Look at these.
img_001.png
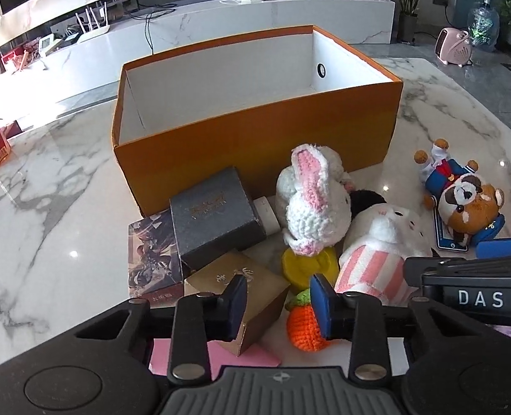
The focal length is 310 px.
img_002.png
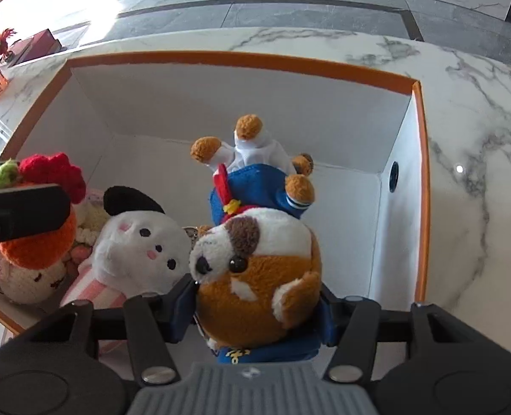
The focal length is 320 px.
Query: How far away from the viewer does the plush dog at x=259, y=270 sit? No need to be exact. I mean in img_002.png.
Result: Approx. 113 mm
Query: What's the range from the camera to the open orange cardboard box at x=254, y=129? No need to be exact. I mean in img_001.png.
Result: Approx. 274 mm
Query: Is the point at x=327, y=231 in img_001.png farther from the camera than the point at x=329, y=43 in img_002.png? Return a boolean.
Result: False
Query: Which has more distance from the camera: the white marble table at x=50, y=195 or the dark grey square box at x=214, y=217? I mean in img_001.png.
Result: The white marble table
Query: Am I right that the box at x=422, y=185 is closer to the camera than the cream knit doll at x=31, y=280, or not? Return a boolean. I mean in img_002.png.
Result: True
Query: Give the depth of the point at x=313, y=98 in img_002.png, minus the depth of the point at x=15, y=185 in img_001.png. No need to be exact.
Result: -198 mm
